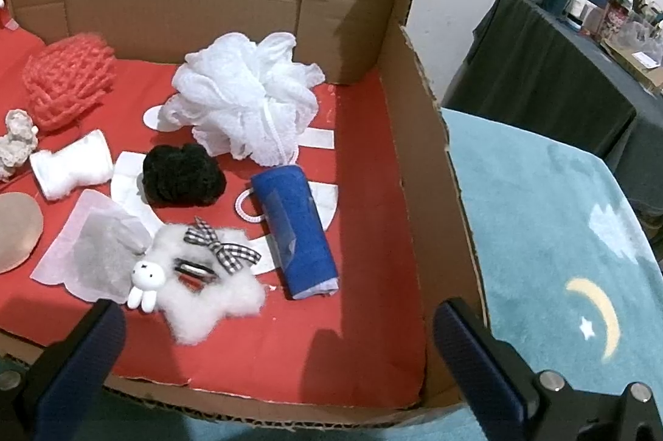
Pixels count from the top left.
Pushing the small rabbit charm seen at <142, 282> over toward the white bath pouf seen at <247, 96>: right or left, camera view? right
If the small rabbit charm seen at <142, 282> and the white bath pouf seen at <247, 96> were both pushed leftward across the camera's view, which of the small rabbit charm seen at <142, 282> or the white bath pouf seen at <247, 96> would be in the lead? the small rabbit charm
